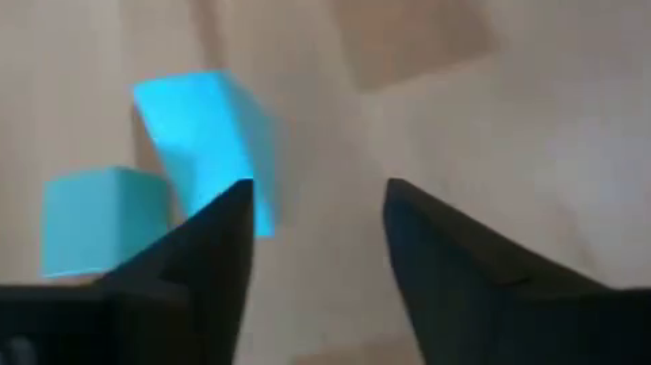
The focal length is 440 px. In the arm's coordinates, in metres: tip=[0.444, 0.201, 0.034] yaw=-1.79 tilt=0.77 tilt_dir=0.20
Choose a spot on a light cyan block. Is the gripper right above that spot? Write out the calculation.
Light cyan block: pixel (104, 203)
Going straight down, the gripper lands at: (354, 216)
Gap right in the picture ≈ -0.070 m
Gap up in the picture ≈ 0.003 m
Picture right, in the arm's axes = (cos(yaw), sin(yaw)) = (cos(-1.79), sin(-1.79)) = (-0.217, -0.976)
Picture up, in the arm's axes = (-sin(yaw), cos(yaw)) = (0.976, -0.217)
Move = gap right · picture right + gap up · picture up = -0.070 · (-0.217, -0.976) + 0.003 · (0.976, -0.217) = (0.018, 0.068) m
Target = tip + move = (0.444, 0.201) + (0.018, 0.068) = (0.462, 0.269) m
Length of the move = √(0.018² + 0.068²) = 0.070 m
Lined up (within 0.02 m)? 0.070 ≥ 0.02, so no
